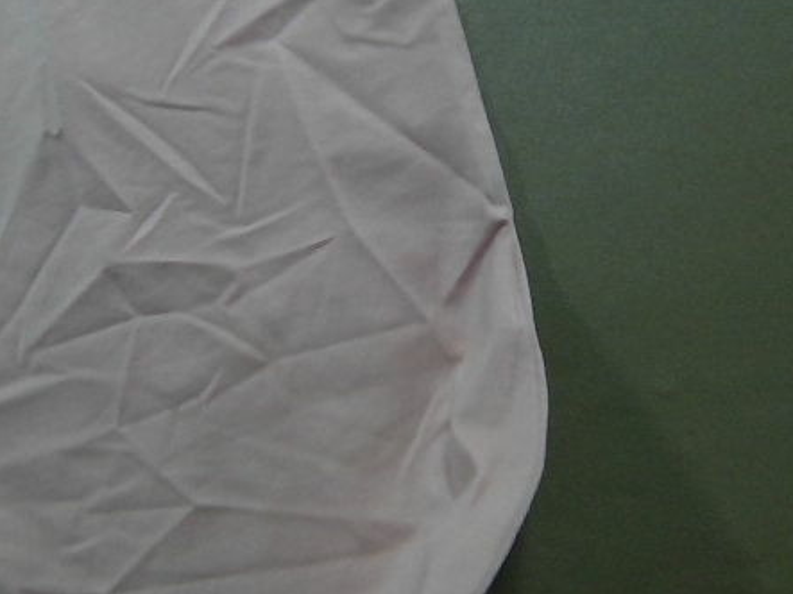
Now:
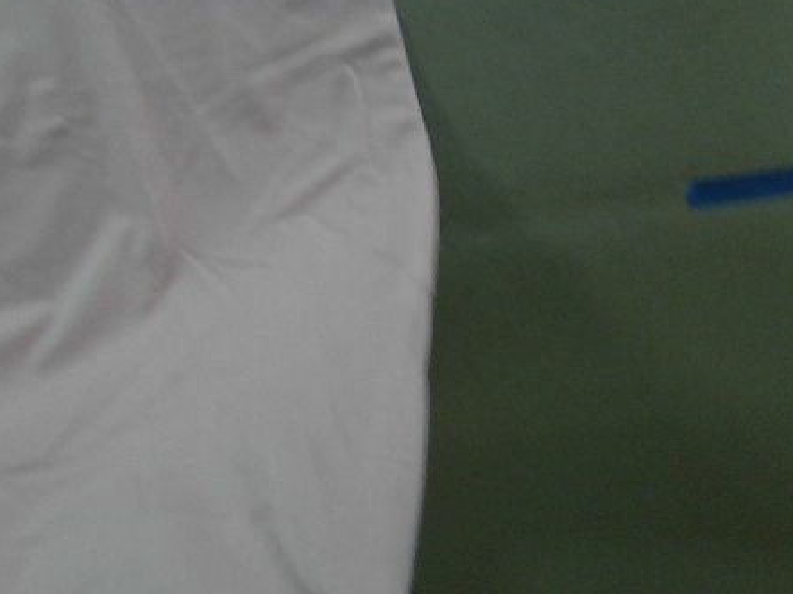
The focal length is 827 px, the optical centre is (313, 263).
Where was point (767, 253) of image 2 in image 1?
out of view
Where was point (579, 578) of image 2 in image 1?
out of view
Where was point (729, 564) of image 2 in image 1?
out of view
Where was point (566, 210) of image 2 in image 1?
out of view
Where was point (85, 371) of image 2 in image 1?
out of view
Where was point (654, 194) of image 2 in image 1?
out of view
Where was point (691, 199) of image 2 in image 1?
out of view
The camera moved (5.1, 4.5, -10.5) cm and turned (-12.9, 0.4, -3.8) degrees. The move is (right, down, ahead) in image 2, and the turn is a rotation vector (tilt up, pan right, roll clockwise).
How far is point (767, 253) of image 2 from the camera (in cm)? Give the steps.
Same point in image 1: out of view, so can't triangulate
Depth ≈ 30.1 cm
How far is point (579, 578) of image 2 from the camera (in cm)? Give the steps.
Same point in image 1: out of view, so can't triangulate
Depth ≈ 32.0 cm
